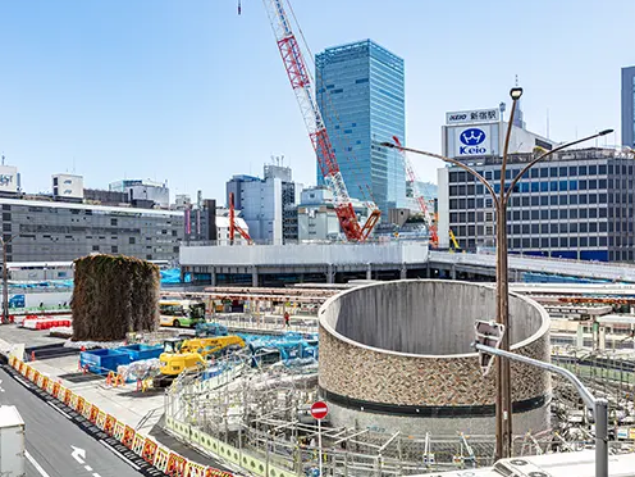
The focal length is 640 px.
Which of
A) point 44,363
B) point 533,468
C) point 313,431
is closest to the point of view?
point 533,468

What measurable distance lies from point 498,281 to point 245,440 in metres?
14.8

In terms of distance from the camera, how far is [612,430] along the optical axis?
79.1 ft

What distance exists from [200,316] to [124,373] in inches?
1236

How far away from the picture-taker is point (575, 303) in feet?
177

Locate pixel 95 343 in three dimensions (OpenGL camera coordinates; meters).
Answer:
(-20.57, -9.70, -58.59)

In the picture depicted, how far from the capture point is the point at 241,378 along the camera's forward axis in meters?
38.3

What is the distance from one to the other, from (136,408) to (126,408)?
1.78 ft

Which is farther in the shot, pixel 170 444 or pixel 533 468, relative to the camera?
pixel 170 444

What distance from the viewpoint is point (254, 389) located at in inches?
1238

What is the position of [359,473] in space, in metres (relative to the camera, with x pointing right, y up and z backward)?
(1.43, -8.07, -21.44)

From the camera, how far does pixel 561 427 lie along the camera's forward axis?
1020 inches

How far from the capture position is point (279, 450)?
80.8 ft

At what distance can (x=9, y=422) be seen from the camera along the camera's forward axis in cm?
2012

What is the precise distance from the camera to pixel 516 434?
23008 mm

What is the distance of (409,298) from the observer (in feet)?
110

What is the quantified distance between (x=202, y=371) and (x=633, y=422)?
23761mm

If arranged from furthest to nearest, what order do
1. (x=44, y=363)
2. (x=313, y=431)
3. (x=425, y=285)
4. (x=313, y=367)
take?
(x=44, y=363) > (x=313, y=367) > (x=425, y=285) > (x=313, y=431)

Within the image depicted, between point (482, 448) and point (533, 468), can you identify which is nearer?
point (533, 468)

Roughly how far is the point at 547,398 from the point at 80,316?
4731 cm

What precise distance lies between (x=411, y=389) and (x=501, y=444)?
774cm

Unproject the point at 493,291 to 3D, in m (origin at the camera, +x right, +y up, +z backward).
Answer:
(8.92, -2.71, -32.04)

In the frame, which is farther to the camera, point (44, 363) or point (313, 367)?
point (44, 363)
